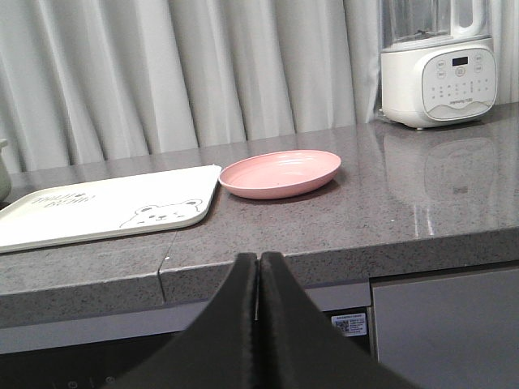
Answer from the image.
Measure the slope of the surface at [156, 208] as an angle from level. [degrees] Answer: 1 degree
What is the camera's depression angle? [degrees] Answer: 20 degrees
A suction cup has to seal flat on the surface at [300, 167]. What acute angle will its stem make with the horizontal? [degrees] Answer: 79 degrees
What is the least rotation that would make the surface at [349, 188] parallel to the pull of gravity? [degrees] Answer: 90 degrees
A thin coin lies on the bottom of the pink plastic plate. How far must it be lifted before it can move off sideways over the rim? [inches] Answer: 0.9 inches
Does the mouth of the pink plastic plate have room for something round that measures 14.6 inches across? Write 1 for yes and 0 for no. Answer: 0
